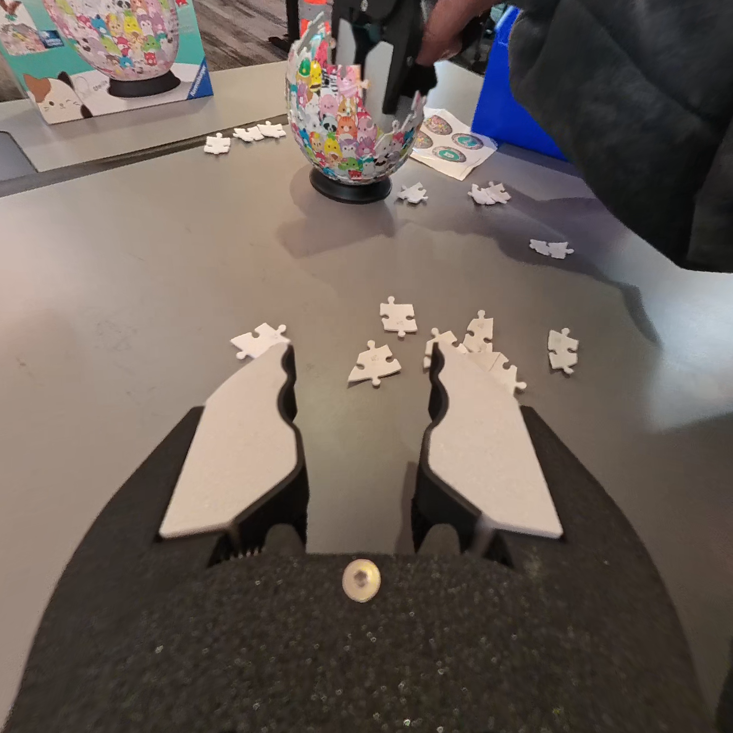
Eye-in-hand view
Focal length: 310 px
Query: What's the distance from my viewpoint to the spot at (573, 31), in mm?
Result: Approx. 212 millimetres
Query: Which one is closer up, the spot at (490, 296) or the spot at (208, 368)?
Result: The spot at (208, 368)
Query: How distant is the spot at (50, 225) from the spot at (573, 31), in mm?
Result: Approx. 423 millimetres
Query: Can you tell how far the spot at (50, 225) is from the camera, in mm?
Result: Approx. 256 millimetres
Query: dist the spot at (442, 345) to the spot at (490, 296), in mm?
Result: Approx. 183 millimetres
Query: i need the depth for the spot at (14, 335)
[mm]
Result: Approx. 202 millimetres
